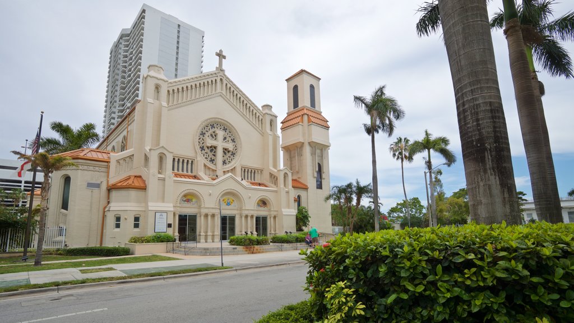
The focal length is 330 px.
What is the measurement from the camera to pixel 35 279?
1173cm

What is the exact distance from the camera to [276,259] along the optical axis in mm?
18344

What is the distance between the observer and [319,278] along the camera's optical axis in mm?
4574

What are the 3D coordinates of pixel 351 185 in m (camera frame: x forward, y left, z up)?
(35.66, -6.98, -2.63)

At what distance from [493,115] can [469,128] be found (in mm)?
410

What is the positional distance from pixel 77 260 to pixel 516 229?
69.8 ft

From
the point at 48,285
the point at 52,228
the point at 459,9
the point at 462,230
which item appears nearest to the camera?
the point at 462,230

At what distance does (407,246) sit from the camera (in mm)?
3793

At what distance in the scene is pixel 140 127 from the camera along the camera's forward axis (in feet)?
96.9

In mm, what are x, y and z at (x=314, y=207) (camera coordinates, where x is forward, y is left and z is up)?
(40250, -3378, -5630)

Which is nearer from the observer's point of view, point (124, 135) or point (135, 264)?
point (135, 264)

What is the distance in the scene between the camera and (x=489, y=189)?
17.9 feet

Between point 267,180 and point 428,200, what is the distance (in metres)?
17.5

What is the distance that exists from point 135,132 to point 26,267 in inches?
616

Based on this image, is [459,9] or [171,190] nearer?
[459,9]

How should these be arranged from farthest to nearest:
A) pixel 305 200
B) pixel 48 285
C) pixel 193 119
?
pixel 305 200, pixel 193 119, pixel 48 285

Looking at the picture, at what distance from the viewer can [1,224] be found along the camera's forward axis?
846 inches

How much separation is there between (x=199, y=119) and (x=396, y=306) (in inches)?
1229

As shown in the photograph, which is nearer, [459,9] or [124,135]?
[459,9]

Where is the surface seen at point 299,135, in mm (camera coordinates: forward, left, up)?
(41375, -1508, 3262)

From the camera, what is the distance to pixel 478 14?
6.14 m

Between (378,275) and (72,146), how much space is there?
4667cm

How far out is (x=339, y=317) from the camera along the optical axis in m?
3.81
